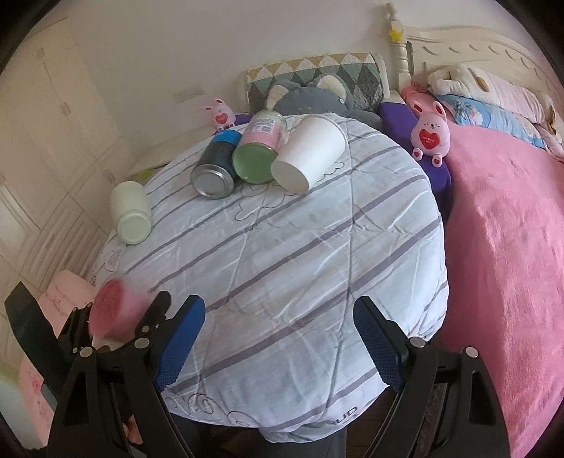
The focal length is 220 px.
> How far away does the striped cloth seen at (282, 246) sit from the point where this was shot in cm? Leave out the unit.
21.3
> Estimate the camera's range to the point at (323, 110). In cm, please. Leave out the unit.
75.8
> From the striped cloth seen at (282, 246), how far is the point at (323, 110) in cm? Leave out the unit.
78.7
